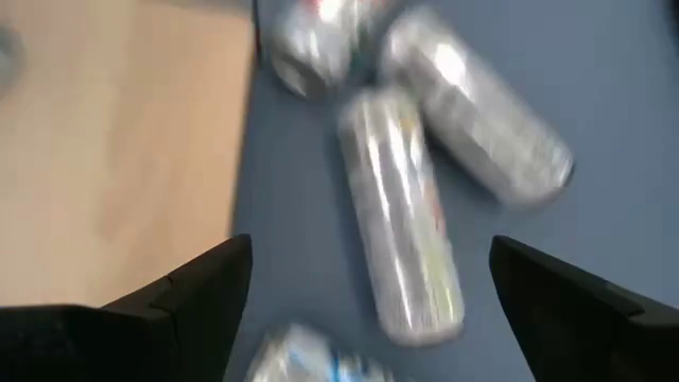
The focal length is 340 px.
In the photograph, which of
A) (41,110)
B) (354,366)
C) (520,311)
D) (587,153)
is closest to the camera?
(520,311)

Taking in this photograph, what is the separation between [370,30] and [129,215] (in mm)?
182

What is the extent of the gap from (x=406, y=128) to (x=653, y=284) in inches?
10.23

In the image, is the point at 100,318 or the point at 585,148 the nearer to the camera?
the point at 100,318

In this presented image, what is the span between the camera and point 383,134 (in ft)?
0.685

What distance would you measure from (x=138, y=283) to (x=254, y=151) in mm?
111

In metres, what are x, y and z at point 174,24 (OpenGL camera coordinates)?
(-0.099, 0.098, -0.200)

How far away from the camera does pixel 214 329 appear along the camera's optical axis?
79 millimetres

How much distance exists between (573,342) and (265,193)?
200 mm

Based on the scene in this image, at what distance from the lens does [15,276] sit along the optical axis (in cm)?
16.7

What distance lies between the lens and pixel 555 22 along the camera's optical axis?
0.304m

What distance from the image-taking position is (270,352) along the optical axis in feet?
0.685

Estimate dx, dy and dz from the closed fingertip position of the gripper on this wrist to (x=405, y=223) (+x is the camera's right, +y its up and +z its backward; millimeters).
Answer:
(26, 0, -93)

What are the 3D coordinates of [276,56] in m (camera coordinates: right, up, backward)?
(-0.046, 0.091, -0.232)

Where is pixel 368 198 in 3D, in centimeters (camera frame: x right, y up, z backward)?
(1.6, -0.5, -21.7)

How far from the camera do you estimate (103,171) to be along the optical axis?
18.1cm

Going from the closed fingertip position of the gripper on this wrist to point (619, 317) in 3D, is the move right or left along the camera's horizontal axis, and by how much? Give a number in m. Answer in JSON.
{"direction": "right", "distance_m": 0.039}

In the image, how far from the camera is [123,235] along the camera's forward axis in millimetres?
177

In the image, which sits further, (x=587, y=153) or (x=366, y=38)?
(x=587, y=153)

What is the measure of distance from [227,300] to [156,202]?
0.122 m

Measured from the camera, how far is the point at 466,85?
221 millimetres

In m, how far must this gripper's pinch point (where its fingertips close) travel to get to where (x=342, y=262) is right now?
0.136

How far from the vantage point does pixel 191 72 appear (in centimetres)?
19.8

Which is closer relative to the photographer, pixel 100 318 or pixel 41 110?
pixel 100 318

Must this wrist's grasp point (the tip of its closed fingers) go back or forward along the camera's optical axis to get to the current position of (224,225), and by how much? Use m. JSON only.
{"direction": "forward", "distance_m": 0.079}

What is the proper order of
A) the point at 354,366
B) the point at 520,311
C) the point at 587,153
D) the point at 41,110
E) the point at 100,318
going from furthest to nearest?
the point at 587,153 > the point at 354,366 > the point at 41,110 > the point at 520,311 > the point at 100,318

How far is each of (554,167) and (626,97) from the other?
160 mm
